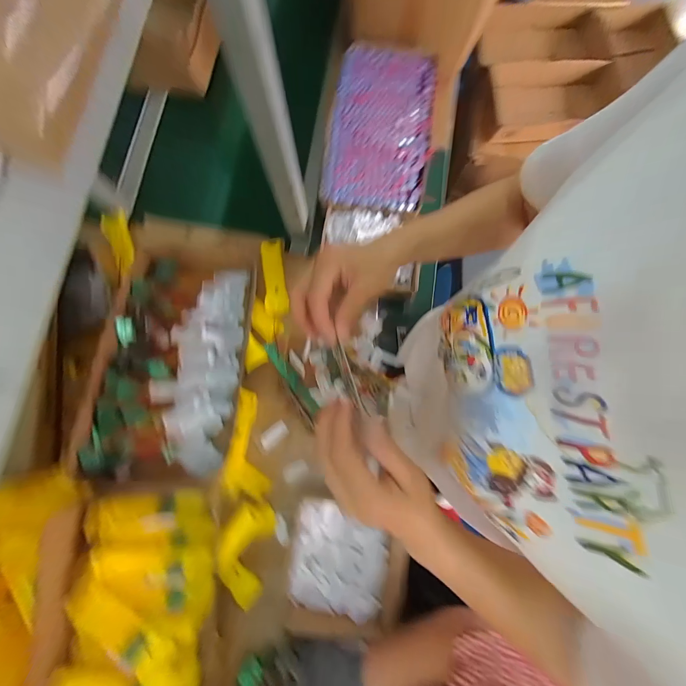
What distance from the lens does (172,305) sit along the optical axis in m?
0.566

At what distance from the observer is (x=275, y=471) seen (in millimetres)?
597

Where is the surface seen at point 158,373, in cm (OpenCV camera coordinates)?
(-31.4, 5.2, 51.3)

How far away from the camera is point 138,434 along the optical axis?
48.3 centimetres

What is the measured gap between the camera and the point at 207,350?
553mm

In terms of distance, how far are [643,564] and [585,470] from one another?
4.5cm

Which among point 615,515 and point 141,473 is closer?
point 615,515

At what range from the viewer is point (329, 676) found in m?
0.497

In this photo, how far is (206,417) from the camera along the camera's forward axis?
1.686ft

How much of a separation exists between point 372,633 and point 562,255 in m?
0.633

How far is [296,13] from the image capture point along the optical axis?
719mm

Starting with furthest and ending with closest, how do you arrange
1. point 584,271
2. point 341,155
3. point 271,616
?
point 341,155 → point 271,616 → point 584,271

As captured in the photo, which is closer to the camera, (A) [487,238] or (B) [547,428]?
(B) [547,428]

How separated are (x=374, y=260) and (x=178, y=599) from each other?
574 millimetres

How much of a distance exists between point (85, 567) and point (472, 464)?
548 millimetres

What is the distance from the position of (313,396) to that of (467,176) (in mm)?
962

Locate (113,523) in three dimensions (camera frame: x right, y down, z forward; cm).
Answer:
(-34.5, 27.2, 45.3)

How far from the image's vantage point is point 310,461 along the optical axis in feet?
2.035

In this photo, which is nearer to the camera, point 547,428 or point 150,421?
point 547,428

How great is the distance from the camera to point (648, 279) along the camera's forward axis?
0.538 feet

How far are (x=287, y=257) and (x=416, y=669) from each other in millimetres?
772

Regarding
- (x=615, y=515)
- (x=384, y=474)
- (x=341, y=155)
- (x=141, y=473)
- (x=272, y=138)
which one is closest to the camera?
(x=615, y=515)

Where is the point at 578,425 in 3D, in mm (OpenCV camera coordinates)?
(142, 50, 182)
